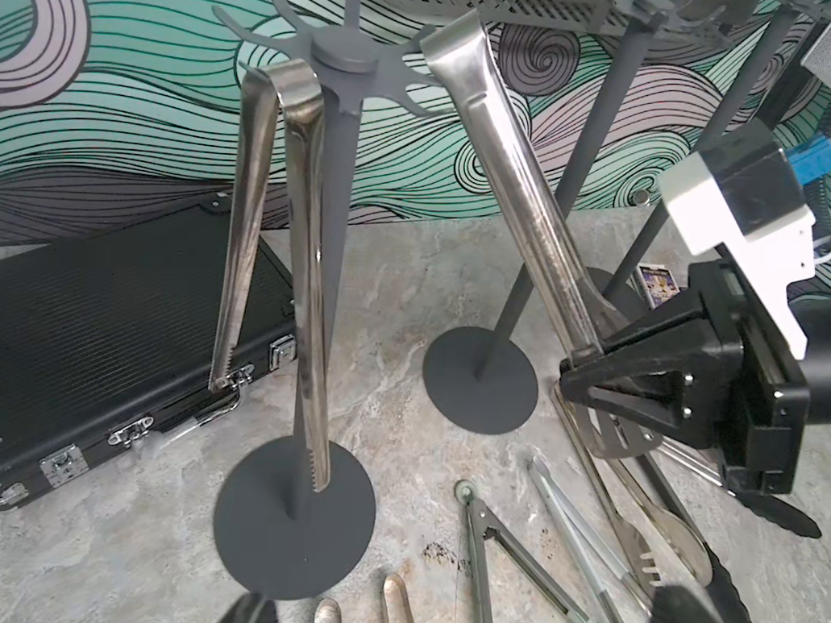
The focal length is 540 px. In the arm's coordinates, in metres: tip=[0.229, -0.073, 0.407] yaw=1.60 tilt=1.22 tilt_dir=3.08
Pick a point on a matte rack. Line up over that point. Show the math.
Matte rack: at (344, 56)
Spot straight below the gripper: below the image
Error right in the image: about -0.046 m
Error up in the image: about 0.174 m
Image right, in the arm's axes = (cos(yaw), sin(yaw)) = (cos(1.60), sin(1.60)) = (-0.029, 1.000)
Image up, in the arm's axes = (-sin(yaw), cos(yaw)) = (-1.000, -0.029)
Move = error right * image right + error up * image up = -0.046 * (-0.029, 1.000) + 0.174 * (-1.000, -0.029) = (-0.173, -0.051) m
Goal = tip + move = (0.229, -0.073) + (-0.173, -0.051) = (0.056, -0.124) m
Length of the move = sqrt((-0.173)^2 + (-0.051)^2) = 0.180 m
Lined up to begin with (within 0.02 m)? 0.180 >= 0.02, so no
